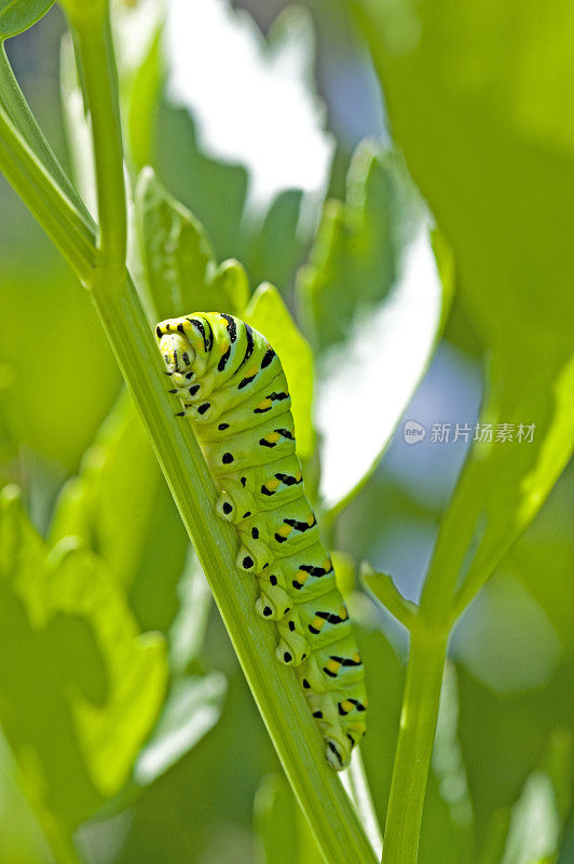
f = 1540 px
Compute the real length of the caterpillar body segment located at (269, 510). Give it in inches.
It comes to about 1.7 inches.
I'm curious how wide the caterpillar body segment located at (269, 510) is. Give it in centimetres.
Maybe 0.7 centimetres.
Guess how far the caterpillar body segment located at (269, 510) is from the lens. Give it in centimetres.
It's 14.0 centimetres away.
